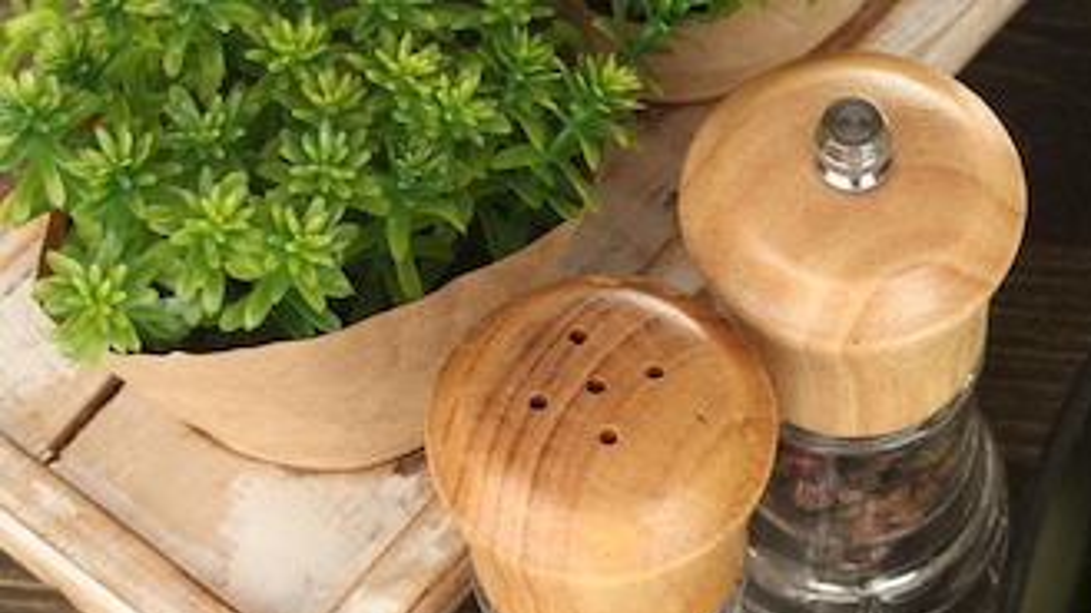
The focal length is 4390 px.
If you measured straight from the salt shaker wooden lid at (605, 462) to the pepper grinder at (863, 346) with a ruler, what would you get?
5.1 centimeters
